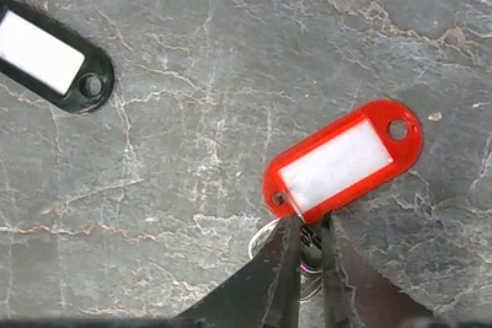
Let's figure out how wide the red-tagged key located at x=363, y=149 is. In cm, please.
Approximately 2.1cm
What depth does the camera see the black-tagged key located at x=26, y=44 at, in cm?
Approximately 16.3cm
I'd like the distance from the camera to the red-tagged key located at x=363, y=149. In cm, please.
Approximately 14.7cm
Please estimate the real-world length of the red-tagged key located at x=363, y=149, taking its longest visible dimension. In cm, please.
Approximately 4.9cm
